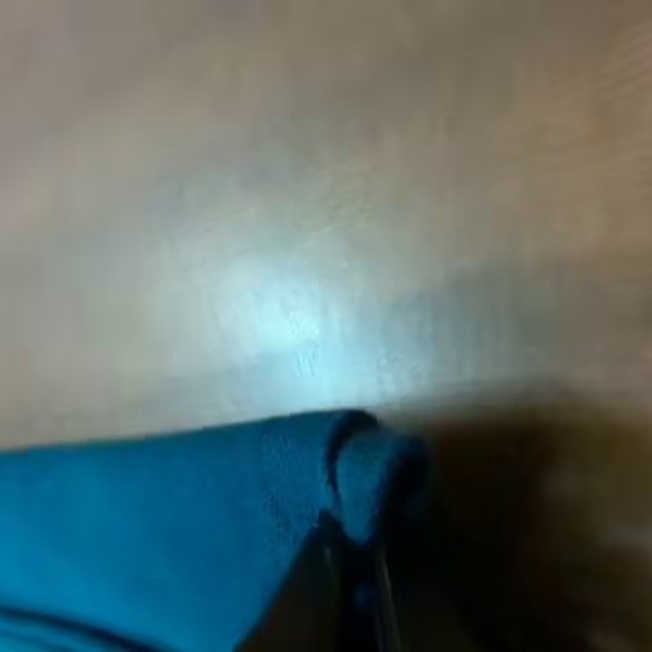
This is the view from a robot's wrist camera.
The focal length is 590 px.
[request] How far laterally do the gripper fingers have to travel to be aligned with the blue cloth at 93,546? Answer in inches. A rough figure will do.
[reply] 3 inches to the left
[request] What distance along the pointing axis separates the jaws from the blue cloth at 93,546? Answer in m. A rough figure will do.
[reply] 0.05 metres
